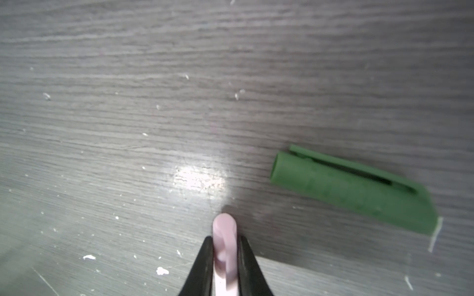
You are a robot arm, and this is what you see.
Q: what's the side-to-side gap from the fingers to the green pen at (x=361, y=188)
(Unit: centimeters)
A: right: 5.1
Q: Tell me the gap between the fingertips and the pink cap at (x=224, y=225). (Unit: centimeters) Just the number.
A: 1.5
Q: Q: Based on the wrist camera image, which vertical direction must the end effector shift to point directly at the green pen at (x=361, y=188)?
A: up
